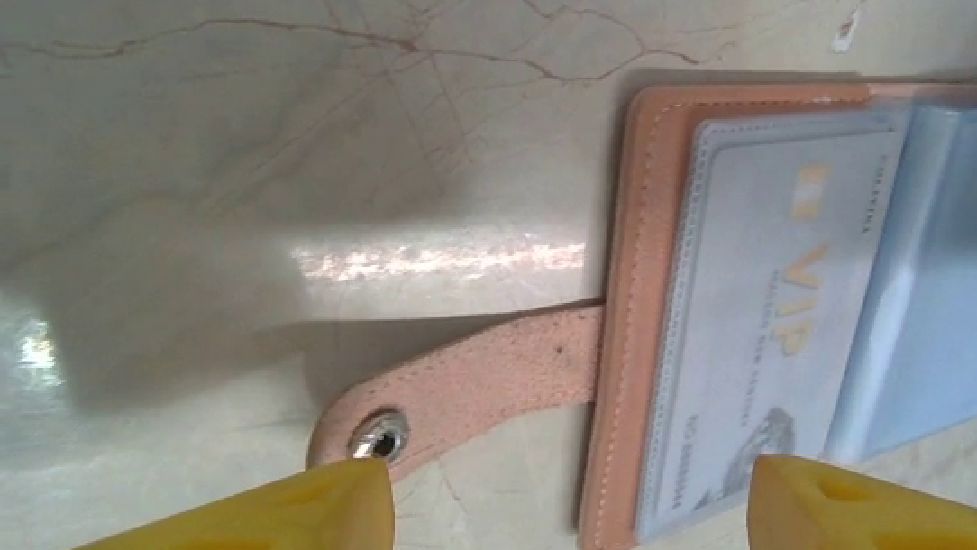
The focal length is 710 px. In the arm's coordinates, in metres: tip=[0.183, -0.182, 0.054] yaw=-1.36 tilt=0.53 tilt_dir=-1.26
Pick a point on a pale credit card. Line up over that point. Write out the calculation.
Pale credit card: pixel (786, 192)
Where the gripper would land: (458, 356)
Offset right in the image ≈ 0.067 m
Offset up in the image ≈ 0.020 m
Image right, in the arm's axes = (cos(yaw), sin(yaw)) = (cos(-1.36), sin(-1.36)) = (0.209, -0.978)
Image up, in the arm's axes = (-sin(yaw), cos(yaw)) = (0.978, 0.209)
Move = offset right · image right + offset up · image up = 0.067 · (0.209, -0.978) + 0.020 · (0.978, 0.209) = (0.034, -0.061) m
Target = tip + move = (0.183, -0.182) + (0.034, -0.061) = (0.217, -0.243) m
Distance to move = √(0.034² + (-0.061)²) = 0.070 m
Lined up to begin with (within 0.02 m)? 0.070 ≥ 0.02, so no
